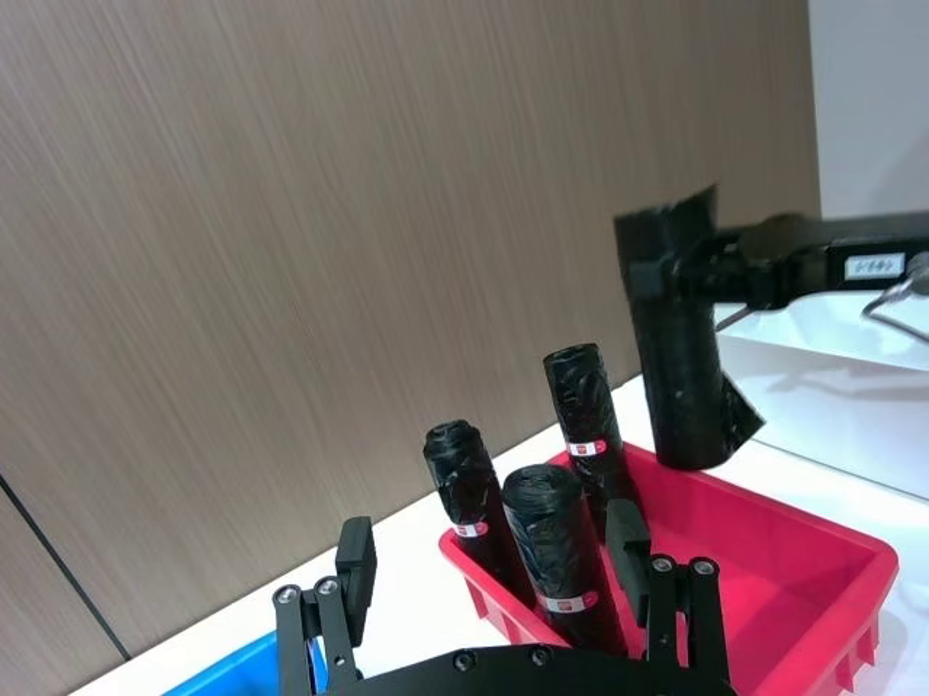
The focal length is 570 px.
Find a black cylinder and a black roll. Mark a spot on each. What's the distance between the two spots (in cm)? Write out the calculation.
Black cylinder: at (543, 496), depth ≈ 29.0 cm
Black roll: at (578, 384), depth ≈ 42.5 cm
Offset across the image ≈ 6.4 cm
Depth offset = 42.5 − 29.0 = 13.5 cm
Straight-line distance = √(offset across the image² + depth offset²) = √(6.4² + 13.5²) = 14.9 cm
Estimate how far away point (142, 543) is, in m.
0.494
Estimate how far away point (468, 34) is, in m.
0.547
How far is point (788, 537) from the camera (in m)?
0.351
